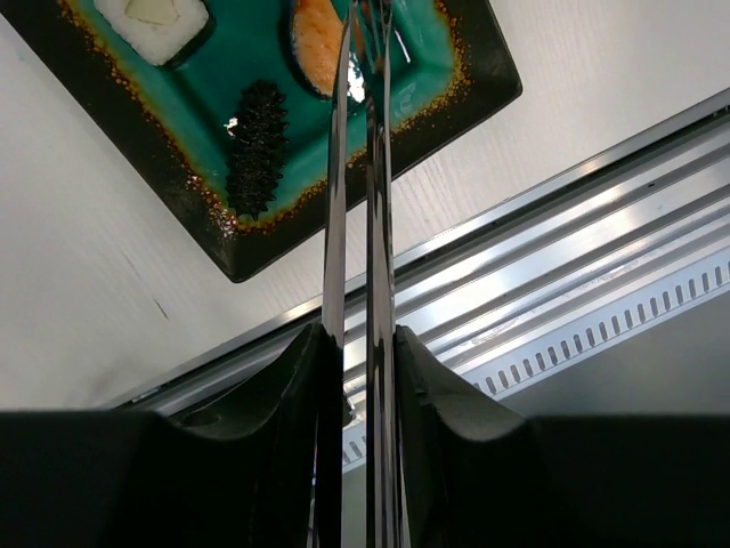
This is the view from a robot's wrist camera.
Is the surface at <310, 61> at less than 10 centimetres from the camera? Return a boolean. False
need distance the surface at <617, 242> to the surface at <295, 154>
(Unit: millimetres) 239 millimetres.
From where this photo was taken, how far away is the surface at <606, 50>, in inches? 10.7 inches.
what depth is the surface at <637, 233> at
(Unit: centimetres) 32.3 centimetres.
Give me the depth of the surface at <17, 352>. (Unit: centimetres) 29.2 centimetres.
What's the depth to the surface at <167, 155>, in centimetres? 24.2 centimetres.
